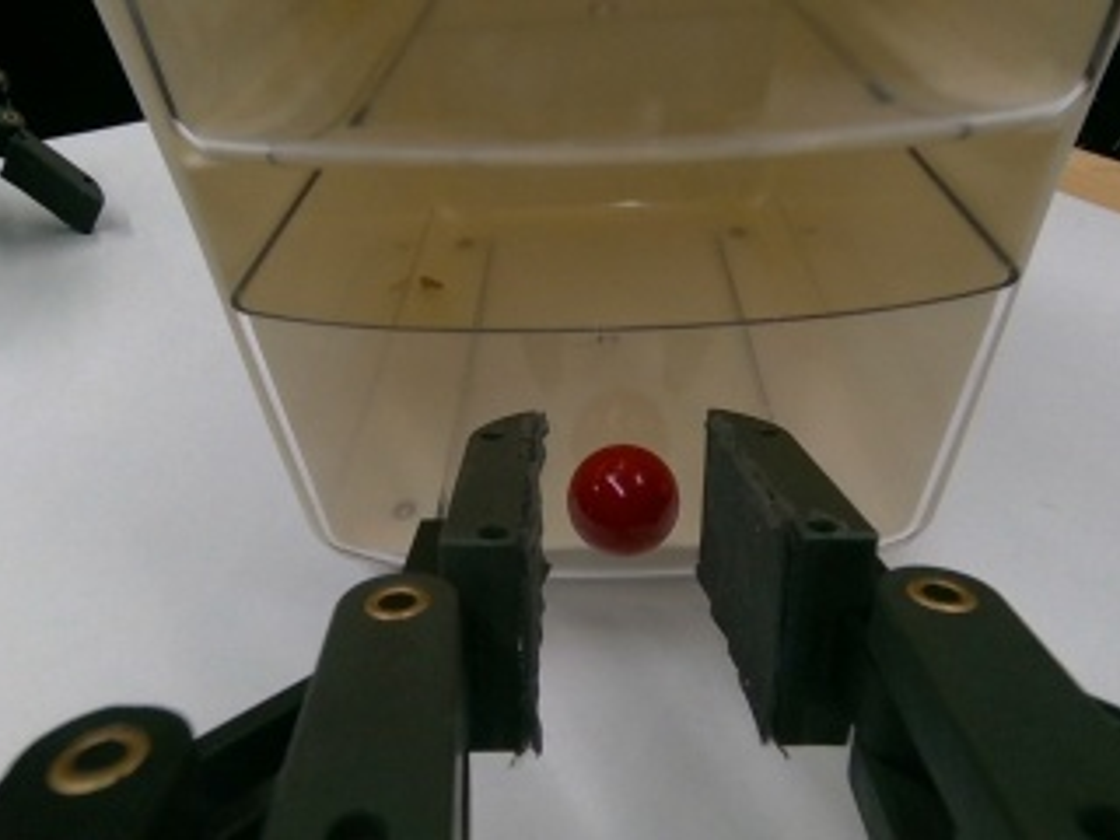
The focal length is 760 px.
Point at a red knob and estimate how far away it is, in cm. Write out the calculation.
Pixel: (624, 495)
Endpoints: (568, 500), (677, 500)
Span in pixels = 677 - 568 = 109 px
Real span ~ 1.4 cm
Depth = focal length * real span / span in pixels = 760 * 1.4 / 109 = 9.8 cm
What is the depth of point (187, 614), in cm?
17.2
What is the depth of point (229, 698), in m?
0.156
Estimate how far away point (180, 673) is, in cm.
16.0
